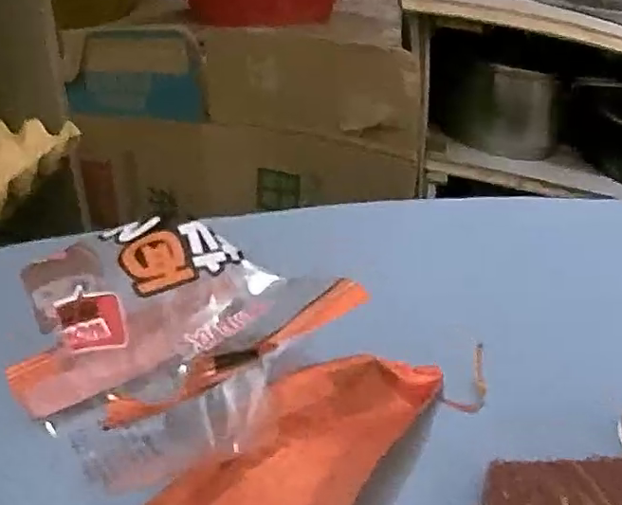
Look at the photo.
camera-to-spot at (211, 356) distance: 12.9 cm
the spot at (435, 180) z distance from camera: 68.7 cm
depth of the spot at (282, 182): 56.6 cm
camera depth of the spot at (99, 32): 53.3 cm
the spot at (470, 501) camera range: 15.4 cm
